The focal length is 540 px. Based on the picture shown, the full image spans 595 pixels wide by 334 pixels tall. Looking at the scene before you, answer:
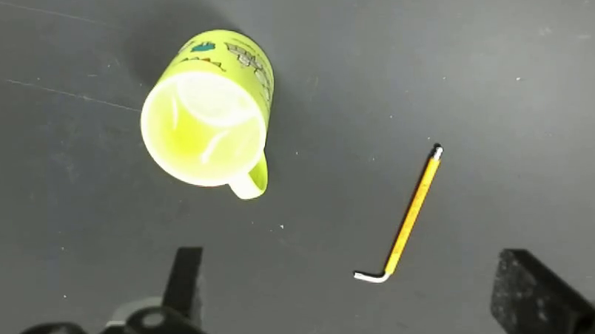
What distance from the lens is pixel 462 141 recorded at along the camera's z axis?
1.558 feet

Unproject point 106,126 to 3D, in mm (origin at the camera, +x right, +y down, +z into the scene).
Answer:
(-171, -36, 476)

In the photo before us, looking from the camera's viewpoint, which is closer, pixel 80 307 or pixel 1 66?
pixel 1 66

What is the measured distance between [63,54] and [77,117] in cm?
5.7

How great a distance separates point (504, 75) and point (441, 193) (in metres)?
0.12

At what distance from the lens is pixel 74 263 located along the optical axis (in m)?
0.56

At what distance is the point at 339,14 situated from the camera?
424 mm

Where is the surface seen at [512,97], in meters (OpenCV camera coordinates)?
(0.170, -0.054, 0.454)

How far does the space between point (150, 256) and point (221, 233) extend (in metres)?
0.08

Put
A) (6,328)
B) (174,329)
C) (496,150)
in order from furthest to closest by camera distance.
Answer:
(6,328)
(496,150)
(174,329)

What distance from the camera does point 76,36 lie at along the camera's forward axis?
1.429 ft

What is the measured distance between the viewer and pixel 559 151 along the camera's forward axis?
478mm

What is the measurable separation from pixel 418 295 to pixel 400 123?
0.20 meters

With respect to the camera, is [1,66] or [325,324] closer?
[1,66]

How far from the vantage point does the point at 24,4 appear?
1.392ft

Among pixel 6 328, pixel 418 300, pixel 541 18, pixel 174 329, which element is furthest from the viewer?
pixel 6 328

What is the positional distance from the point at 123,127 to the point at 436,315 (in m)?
0.37

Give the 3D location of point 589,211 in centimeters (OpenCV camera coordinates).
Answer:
(25.9, 4.1, 50.8)

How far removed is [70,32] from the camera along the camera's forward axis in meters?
0.43

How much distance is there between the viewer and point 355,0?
0.42 metres

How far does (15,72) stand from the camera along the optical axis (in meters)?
0.45

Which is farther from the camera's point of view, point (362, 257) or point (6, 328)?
point (6, 328)

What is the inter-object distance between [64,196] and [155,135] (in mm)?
198
